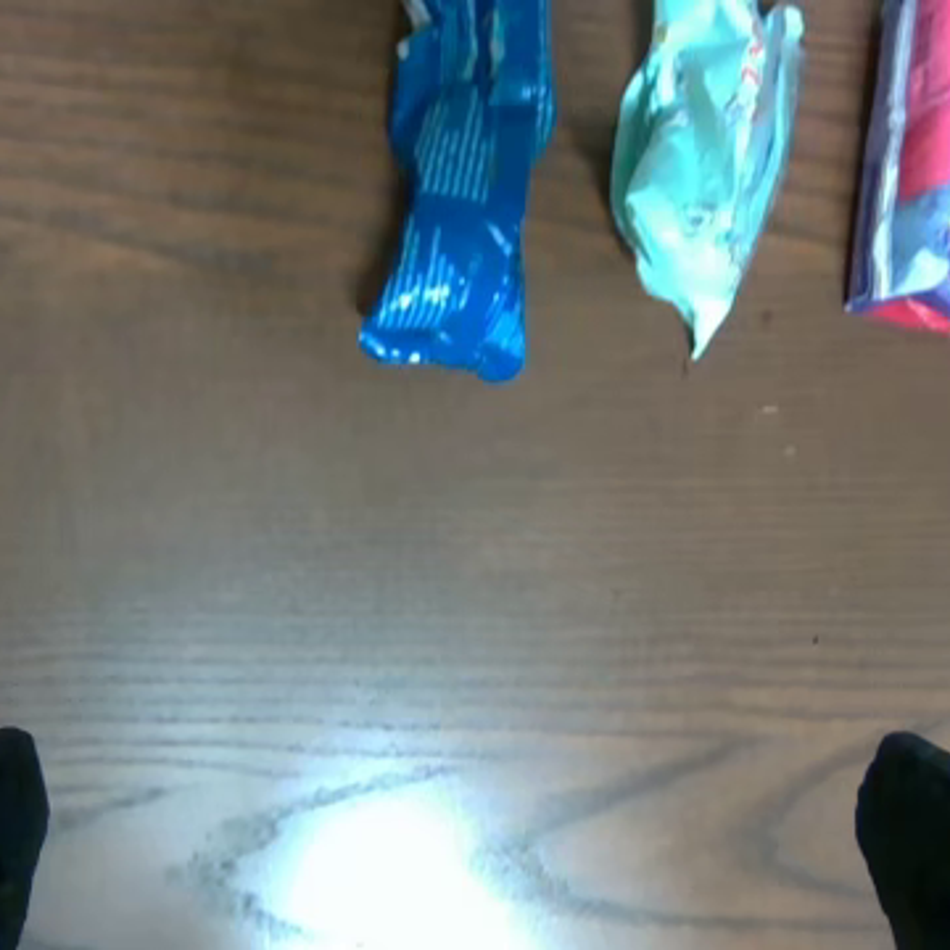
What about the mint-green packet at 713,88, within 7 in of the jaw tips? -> No.
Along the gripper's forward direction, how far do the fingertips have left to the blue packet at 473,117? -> Roughly 8.9 in.
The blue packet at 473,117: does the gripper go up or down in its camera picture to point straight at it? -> Up.
